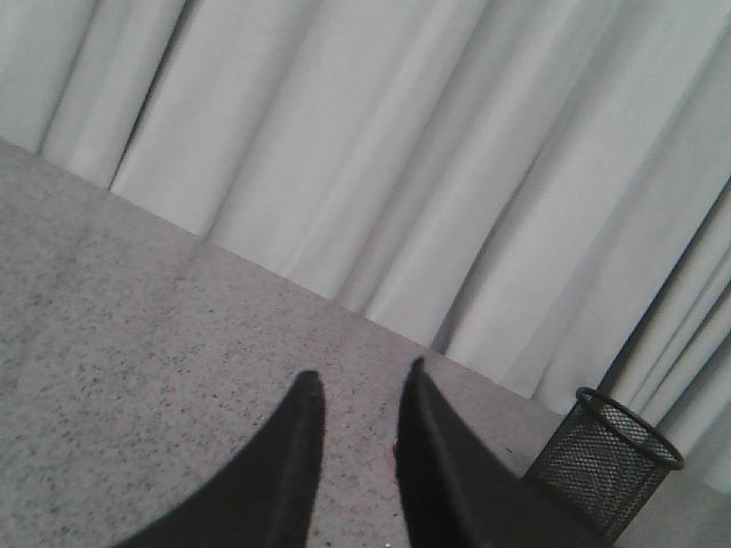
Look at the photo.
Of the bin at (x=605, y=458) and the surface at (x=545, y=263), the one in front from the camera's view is the bin at (x=605, y=458).
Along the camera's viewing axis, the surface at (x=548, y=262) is 65.2 cm out.
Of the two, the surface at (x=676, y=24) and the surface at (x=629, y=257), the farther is the surface at (x=629, y=257).
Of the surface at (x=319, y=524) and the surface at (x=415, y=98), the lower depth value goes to the surface at (x=319, y=524).
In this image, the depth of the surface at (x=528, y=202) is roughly 65.3 cm.
